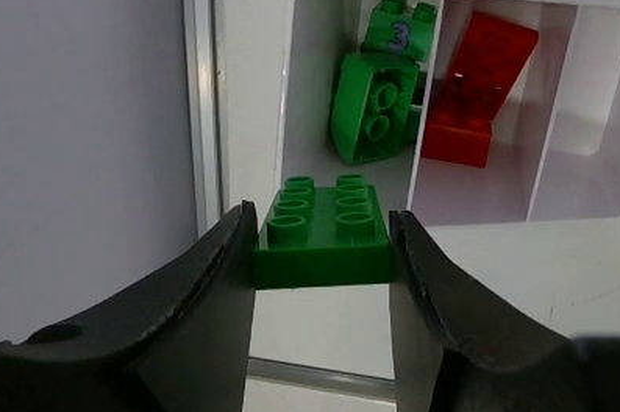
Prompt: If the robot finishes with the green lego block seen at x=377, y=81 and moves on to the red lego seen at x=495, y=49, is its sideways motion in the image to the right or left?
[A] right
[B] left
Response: [A]

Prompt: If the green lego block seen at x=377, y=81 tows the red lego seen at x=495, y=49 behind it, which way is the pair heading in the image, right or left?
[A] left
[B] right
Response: [A]

